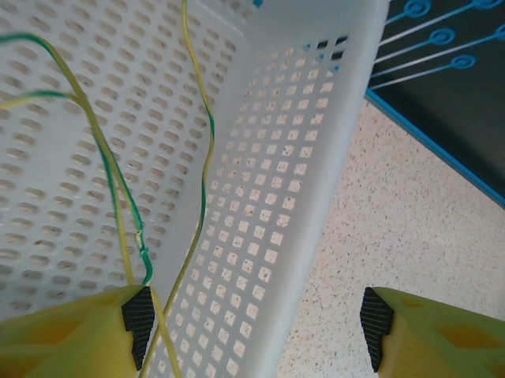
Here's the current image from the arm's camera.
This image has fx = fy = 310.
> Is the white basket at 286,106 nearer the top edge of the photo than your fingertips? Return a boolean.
true
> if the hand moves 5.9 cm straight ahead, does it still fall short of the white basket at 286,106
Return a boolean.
true
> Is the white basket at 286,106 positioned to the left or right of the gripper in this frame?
right
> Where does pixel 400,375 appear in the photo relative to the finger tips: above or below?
below
